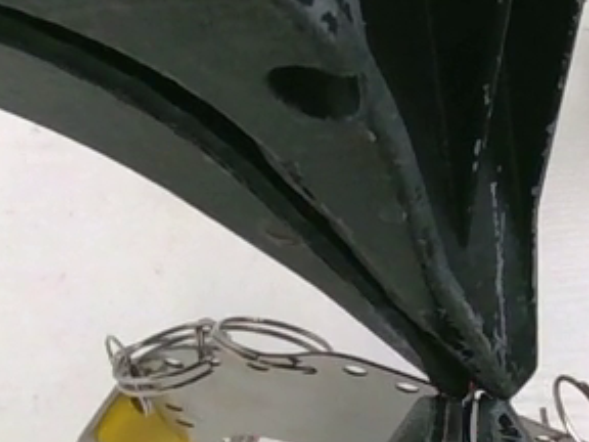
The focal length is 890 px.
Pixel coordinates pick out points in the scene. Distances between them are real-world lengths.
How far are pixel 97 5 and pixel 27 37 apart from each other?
0.013 metres

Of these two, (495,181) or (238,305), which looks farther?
(238,305)

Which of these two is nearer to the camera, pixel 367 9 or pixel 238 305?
pixel 367 9

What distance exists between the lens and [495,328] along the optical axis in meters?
0.129

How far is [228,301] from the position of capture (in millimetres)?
377

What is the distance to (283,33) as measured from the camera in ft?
0.248

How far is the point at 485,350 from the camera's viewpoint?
0.417 ft

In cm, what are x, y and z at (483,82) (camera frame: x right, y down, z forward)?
(2.4, -1.8, 11.3)

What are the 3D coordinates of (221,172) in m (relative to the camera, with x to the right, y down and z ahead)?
(-0.007, -0.005, 0.101)

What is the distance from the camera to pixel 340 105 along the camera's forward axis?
8.6 cm

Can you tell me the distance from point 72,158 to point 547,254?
222 millimetres

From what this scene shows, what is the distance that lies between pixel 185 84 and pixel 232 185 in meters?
0.020

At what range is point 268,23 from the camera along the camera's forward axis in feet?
0.242

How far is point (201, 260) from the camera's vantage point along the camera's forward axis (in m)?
0.391

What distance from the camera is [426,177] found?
11.1cm

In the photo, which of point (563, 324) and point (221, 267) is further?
point (221, 267)

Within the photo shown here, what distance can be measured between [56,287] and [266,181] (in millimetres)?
317

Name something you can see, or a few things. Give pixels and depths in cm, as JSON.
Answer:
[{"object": "yellow tag", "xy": [144, 434], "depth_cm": 20.1}]
